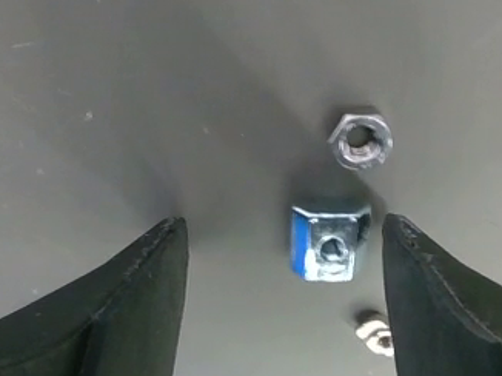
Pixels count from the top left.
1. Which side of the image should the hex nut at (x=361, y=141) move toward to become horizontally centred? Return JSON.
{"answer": "left"}
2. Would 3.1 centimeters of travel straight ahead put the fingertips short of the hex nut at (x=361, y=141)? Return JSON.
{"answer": false}
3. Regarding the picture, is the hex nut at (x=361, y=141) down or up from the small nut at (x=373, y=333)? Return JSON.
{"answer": "up"}
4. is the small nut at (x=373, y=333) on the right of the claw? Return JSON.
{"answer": true}
